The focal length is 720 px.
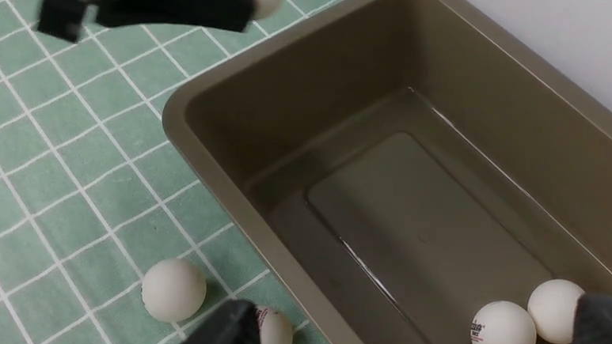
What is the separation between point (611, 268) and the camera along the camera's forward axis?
47.4 centimetres

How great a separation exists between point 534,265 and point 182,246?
0.245 m

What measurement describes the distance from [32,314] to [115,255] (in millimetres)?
62

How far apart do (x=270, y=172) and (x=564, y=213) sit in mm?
220

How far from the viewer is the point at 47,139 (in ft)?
1.913

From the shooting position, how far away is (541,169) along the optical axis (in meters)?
0.504

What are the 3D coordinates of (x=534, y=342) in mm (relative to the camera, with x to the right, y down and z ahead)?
(139, 105, 428)

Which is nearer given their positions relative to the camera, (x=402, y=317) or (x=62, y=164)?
(x=402, y=317)

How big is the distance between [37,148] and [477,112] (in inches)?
13.25

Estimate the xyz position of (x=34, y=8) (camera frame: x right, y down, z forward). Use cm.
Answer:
(-23.8, -14.6, 67.3)

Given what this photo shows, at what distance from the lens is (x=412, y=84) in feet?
1.919

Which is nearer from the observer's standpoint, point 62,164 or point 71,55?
point 62,164

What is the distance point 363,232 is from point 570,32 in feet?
0.646

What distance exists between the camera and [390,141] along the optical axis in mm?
556

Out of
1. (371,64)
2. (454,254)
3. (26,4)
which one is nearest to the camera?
(454,254)

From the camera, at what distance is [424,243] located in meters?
0.501

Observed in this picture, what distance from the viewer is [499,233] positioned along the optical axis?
49.9cm

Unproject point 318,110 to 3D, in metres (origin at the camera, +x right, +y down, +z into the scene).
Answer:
(0.010, -0.048, 0.556)

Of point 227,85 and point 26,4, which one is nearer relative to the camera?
point 227,85

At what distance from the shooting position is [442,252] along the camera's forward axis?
49.5 cm

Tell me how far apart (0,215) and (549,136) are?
39.1 cm

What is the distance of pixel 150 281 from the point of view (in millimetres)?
470

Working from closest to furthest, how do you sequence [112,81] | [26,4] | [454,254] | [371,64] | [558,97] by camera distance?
1. [558,97]
2. [454,254]
3. [371,64]
4. [112,81]
5. [26,4]
